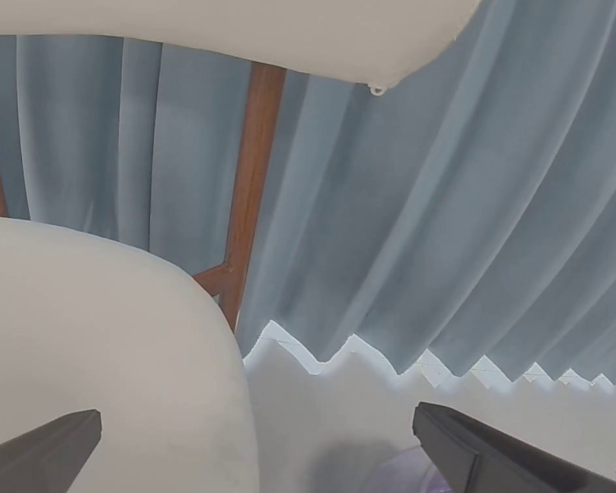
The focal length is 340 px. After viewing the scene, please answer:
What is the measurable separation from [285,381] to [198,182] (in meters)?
0.469

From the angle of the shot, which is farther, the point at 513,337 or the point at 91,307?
the point at 513,337

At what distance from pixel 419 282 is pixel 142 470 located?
611 millimetres

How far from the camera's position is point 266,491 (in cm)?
51.3

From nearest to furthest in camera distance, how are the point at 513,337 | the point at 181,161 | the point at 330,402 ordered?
1. the point at 181,161
2. the point at 330,402
3. the point at 513,337

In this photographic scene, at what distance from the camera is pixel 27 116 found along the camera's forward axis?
0.377 metres

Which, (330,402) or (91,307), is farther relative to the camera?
(330,402)

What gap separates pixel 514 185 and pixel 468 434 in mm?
548

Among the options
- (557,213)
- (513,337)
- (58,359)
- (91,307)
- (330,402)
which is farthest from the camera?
(513,337)

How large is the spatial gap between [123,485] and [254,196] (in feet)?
0.793

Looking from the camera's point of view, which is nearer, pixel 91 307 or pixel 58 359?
pixel 58 359

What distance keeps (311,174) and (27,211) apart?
0.526 meters

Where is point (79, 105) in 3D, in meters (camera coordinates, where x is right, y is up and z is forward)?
(-0.333, 0.215, 0.407)

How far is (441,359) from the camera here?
0.827 m

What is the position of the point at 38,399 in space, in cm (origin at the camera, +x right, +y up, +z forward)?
(-15.7, -9.4, 15.1)

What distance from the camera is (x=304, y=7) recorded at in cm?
14.2

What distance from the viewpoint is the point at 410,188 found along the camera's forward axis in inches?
19.88

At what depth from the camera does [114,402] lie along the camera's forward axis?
171 millimetres

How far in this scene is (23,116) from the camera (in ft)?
1.216

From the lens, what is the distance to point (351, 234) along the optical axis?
595 millimetres

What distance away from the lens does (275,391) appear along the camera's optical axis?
681 millimetres

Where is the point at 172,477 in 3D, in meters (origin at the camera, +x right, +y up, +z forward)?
(-0.069, -0.127, 0.151)

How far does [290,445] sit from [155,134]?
59.0 cm
